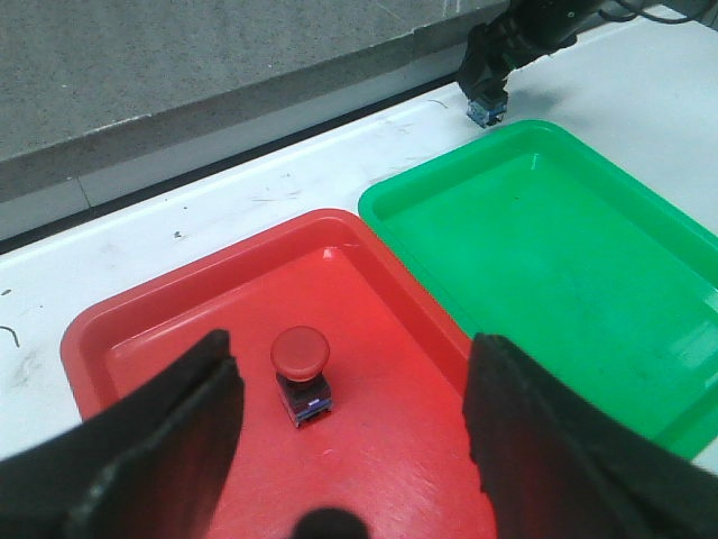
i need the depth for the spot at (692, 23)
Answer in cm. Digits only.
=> 84.1
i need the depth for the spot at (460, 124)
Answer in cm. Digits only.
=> 65.0
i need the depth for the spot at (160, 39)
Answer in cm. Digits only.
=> 56.8
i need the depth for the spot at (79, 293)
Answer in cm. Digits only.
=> 47.0
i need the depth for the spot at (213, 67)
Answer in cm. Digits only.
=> 53.7
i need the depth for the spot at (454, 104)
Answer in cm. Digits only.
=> 67.7
